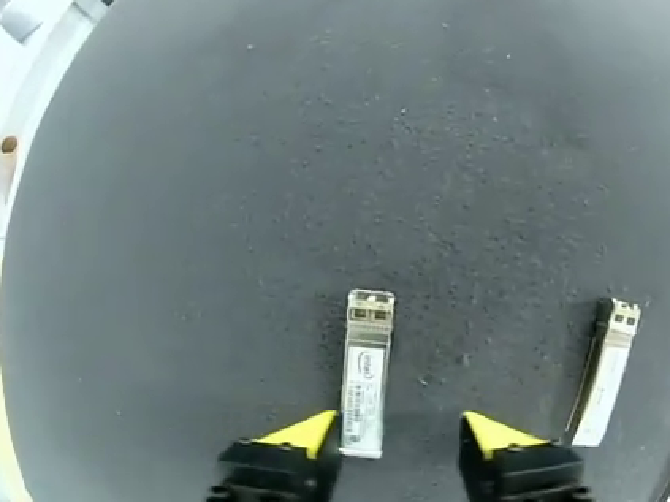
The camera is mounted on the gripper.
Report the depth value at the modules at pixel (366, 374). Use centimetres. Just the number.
9.7
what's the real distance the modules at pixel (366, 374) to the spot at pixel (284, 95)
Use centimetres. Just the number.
10.9
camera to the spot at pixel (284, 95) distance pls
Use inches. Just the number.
4.9
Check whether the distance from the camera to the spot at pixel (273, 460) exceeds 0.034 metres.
Yes
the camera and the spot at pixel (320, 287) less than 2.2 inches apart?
No
